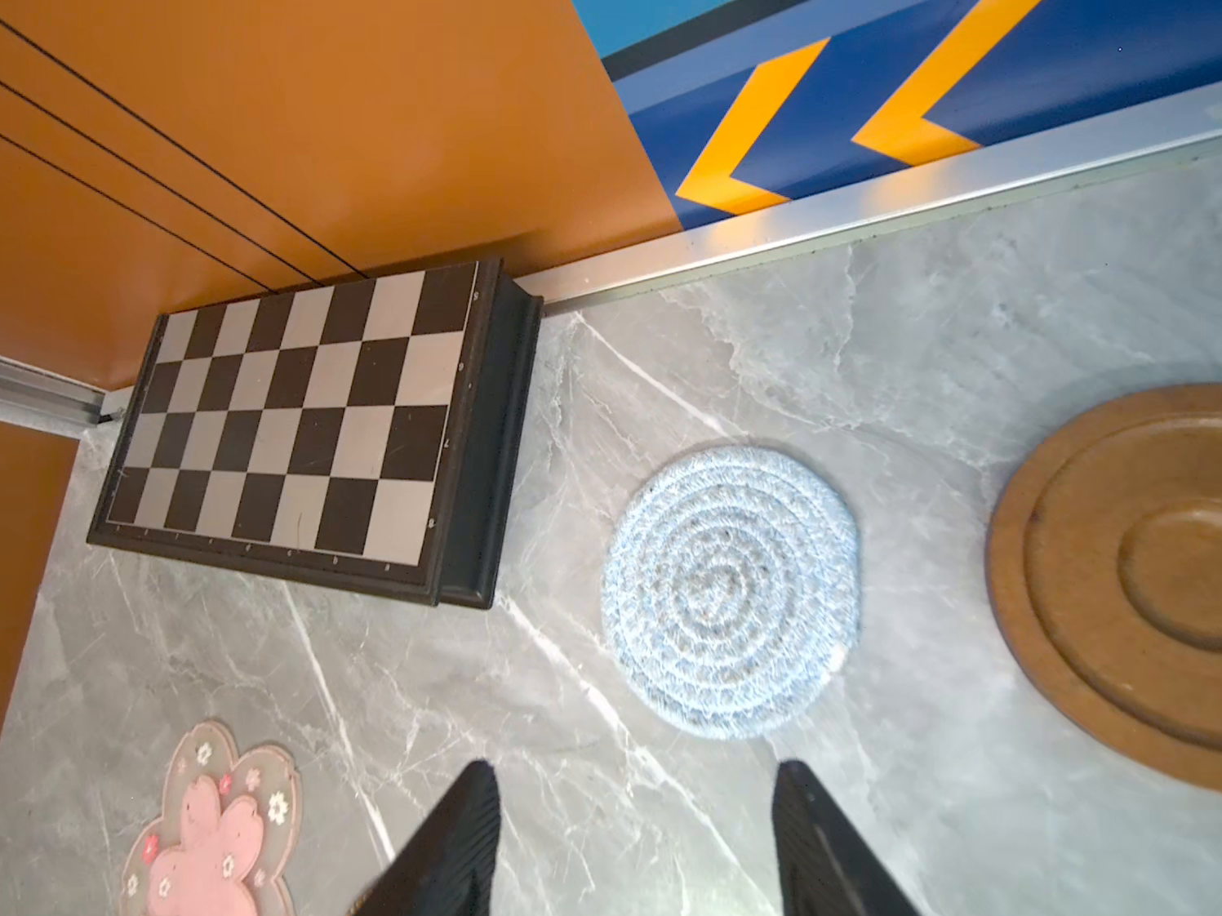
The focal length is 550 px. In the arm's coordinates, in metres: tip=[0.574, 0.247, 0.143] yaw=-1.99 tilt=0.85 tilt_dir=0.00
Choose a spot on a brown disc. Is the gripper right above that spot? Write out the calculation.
Brown disc: at (1215, 525)
Spot straight below the gripper: (777, 722)
Error right in the image ≈ 0.133 m
Error up in the image ≈ 0.057 m
Image right, in the arm's axes = (cos(yaw), sin(yaw)) = (cos(-1.99), sin(-1.99)) = (-0.407, -0.913)
Image up, in the arm's axes = (-sin(yaw), cos(yaw)) = (0.913, -0.407)
Move = error right · image right + error up · image up = 0.133 · (-0.407, -0.913) + 0.057 · (0.913, -0.407) = (-0.002, -0.145) m
Target = tip + move = (0.574, 0.247) + (-0.002, -0.145) = (0.572, 0.102) m
Length of the move = √((-0.002)² + (-0.145)²) = 0.145 m
Lined up (within 0.02 m)? 0.145 ≥ 0.02, so no
